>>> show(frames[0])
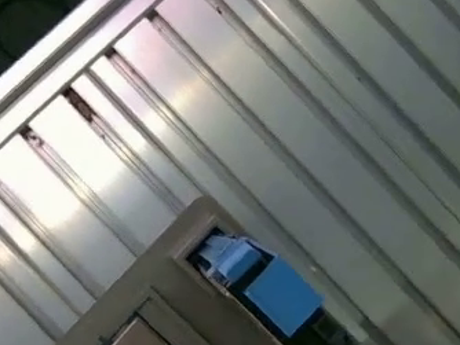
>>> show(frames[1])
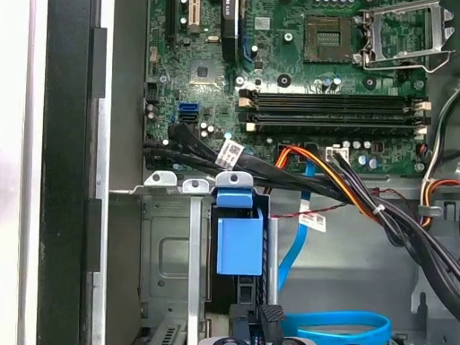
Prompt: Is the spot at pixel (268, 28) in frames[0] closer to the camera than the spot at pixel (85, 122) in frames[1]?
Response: no

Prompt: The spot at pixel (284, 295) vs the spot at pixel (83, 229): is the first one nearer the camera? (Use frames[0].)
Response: yes

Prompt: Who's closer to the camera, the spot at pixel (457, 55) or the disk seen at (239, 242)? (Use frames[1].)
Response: the disk seen at (239, 242)

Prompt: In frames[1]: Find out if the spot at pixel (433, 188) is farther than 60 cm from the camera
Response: no

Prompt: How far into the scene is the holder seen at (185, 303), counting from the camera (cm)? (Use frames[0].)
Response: 36.1 cm

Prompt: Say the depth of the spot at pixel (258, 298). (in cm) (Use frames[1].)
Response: 17.1 cm

